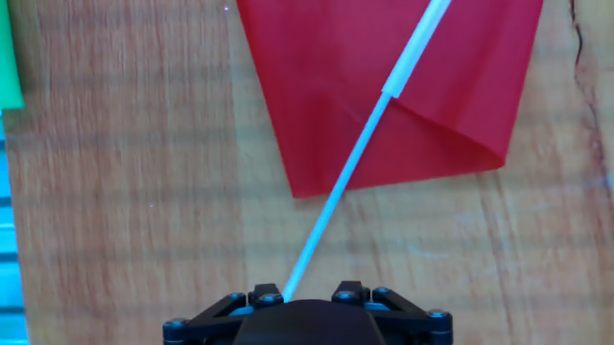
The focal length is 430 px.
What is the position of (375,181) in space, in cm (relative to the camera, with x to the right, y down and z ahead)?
(4.3, 0.2, 28.5)

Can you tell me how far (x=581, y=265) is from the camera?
0.915ft

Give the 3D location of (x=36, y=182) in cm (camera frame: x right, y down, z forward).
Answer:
(-19.2, 0.3, 30.4)

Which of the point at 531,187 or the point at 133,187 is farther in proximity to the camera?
the point at 133,187

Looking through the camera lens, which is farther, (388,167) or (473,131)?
(388,167)

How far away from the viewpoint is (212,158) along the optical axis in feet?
0.96

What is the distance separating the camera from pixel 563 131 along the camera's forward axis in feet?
0.90

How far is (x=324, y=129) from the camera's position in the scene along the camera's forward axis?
28.2 centimetres

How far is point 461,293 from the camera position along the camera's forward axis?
0.29 metres

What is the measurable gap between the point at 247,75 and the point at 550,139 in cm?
19.8

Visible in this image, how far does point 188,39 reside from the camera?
287mm

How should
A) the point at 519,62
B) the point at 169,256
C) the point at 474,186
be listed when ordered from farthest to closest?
the point at 169,256 > the point at 474,186 > the point at 519,62

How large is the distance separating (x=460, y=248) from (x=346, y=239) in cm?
7.4

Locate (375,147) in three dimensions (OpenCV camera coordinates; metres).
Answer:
(0.042, -0.021, 0.282)

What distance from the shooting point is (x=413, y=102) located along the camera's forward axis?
0.28m

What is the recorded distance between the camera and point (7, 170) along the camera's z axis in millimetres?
305

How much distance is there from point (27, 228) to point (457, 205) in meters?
0.30

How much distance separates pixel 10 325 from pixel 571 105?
1.357ft

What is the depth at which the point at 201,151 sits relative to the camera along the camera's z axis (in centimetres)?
29.2

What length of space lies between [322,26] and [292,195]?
0.364ft

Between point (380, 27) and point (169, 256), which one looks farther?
point (169, 256)

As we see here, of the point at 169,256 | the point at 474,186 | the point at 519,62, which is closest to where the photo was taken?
the point at 519,62

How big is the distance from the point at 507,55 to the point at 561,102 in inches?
1.90
